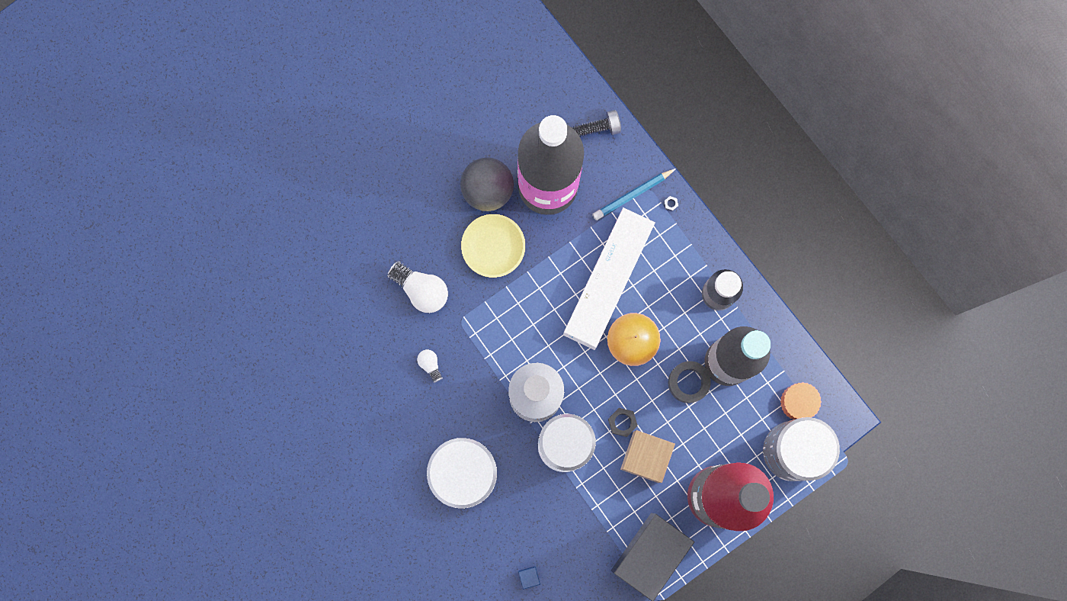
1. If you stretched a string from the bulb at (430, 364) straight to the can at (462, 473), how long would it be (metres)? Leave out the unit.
0.14
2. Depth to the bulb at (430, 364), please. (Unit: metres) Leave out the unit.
1.87
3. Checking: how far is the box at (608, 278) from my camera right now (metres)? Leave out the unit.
1.87
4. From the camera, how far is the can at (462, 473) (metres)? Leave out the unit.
1.84
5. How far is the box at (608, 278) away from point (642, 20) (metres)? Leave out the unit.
0.88
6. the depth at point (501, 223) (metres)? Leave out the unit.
1.91
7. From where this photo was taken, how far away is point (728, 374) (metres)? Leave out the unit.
1.77
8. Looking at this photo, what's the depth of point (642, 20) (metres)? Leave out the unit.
2.62
